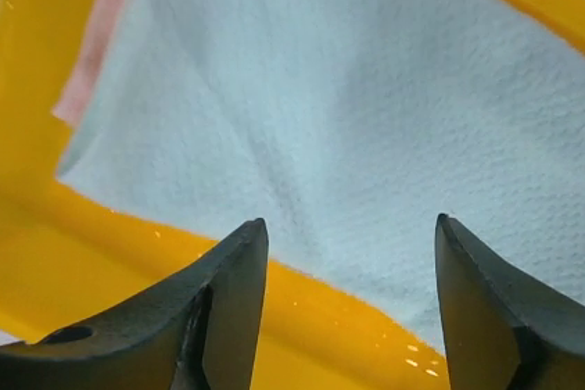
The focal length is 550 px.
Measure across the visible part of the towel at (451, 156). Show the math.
Real size ≈ 12.9 cm
Edge pixels: (385, 312), (514, 10)
Apparent size = √((514 - 385)² + (312 - 10)²) = 328 px
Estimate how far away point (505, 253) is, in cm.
21.1
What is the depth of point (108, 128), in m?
0.190
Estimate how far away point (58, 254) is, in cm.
28.7
